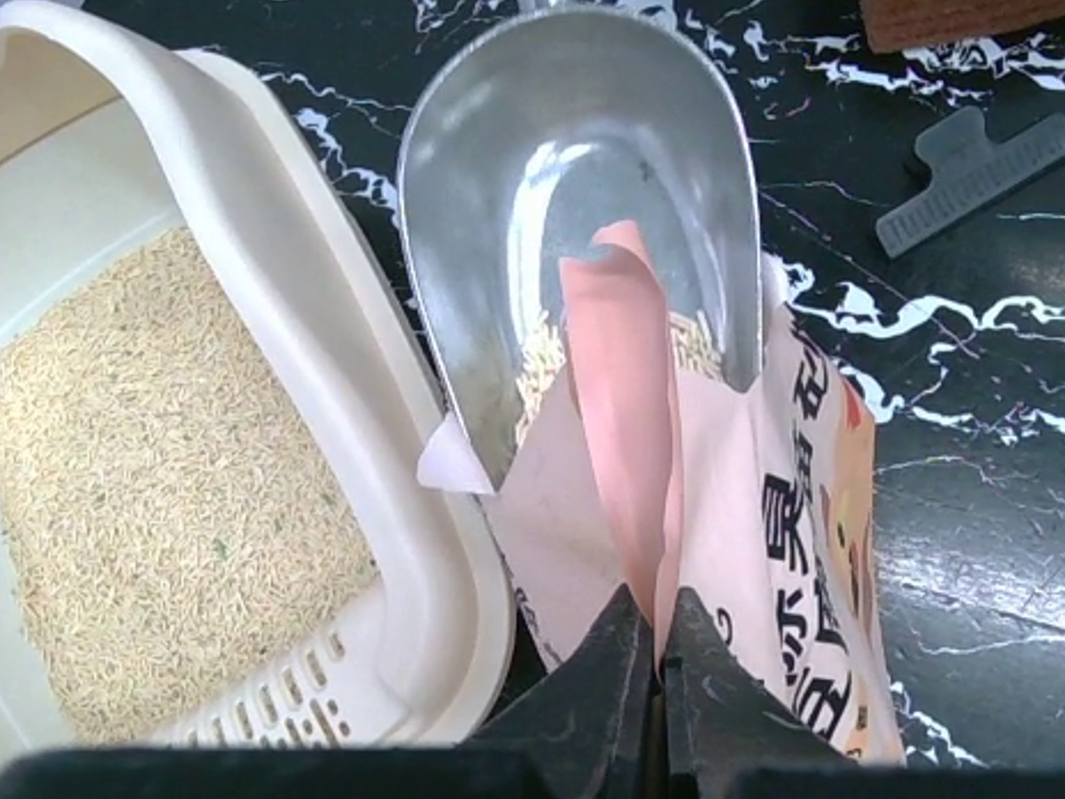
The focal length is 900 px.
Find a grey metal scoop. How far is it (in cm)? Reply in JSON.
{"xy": [581, 118], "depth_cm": 20.0}
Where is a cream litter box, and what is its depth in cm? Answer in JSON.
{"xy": [81, 138], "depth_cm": 42.7}
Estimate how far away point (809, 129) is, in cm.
43.6
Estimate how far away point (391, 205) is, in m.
0.474
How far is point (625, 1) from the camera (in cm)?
46.7
